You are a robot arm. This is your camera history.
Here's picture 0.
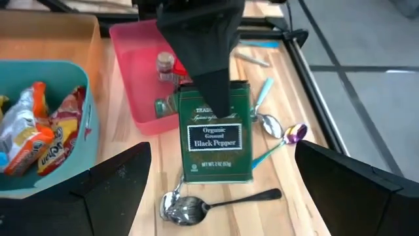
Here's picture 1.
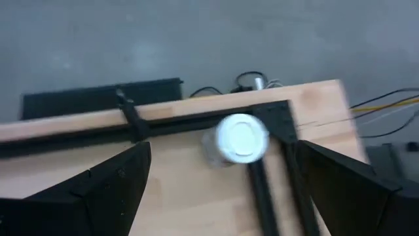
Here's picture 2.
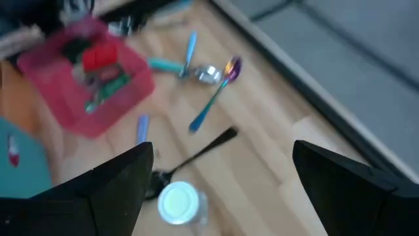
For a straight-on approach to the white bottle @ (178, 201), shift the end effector 4.3cm to the left and 11.2cm down.
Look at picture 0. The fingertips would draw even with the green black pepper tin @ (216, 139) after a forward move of 5.3cm.
